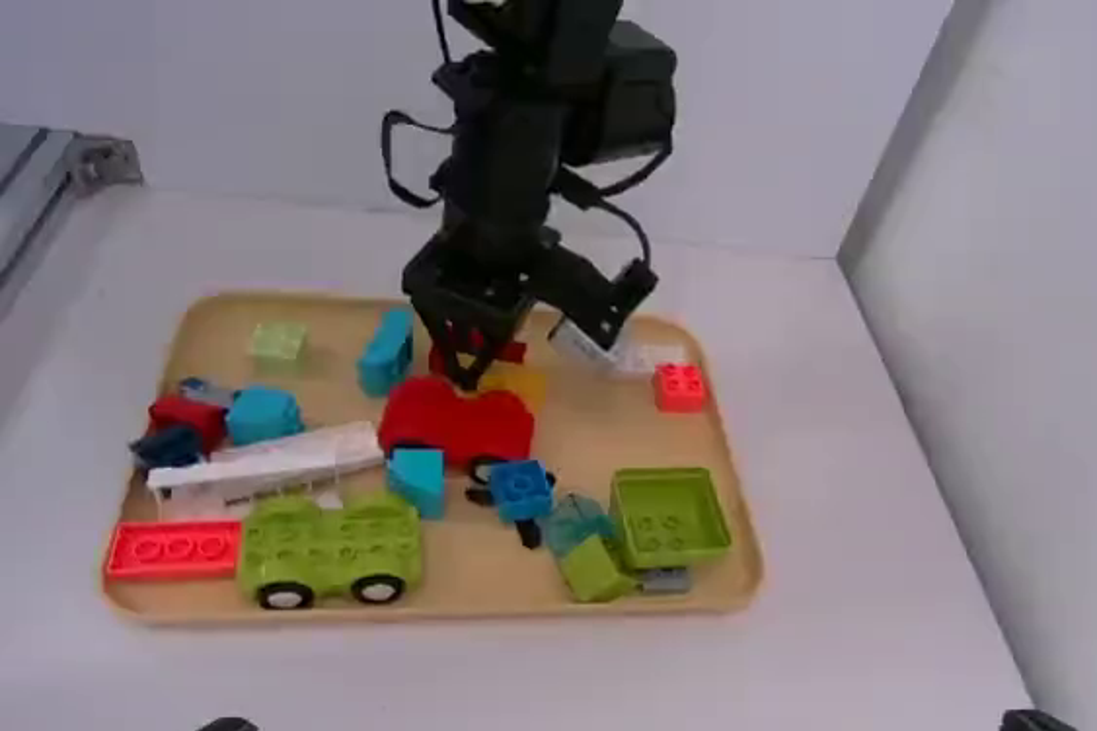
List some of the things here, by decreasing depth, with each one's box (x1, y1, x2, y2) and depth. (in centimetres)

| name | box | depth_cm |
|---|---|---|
| red toy brick | [653, 365, 707, 413] | 56.8 |
| wooden tray | [101, 292, 762, 626] | 54.9 |
| green toy brick | [249, 322, 308, 372] | 51.3 |
| red toy brick | [378, 376, 534, 470] | 49.1 |
| green toy brick | [610, 468, 731, 569] | 47.8 |
| blue toy brick | [489, 460, 553, 522] | 47.6 |
| blue toy brick | [542, 493, 614, 559] | 47.4 |
| blue toy brick | [226, 384, 304, 444] | 46.0 |
| blue toy brick | [386, 448, 446, 520] | 45.5 |
| red toy brick | [148, 396, 226, 454] | 45.5 |
| green toy brick | [559, 534, 635, 602] | 44.6 |
| white toy piece | [146, 421, 384, 517] | 42.0 |
| red toy brick | [105, 520, 242, 579] | 42.0 |
| green toy car | [238, 493, 423, 610] | 41.4 |

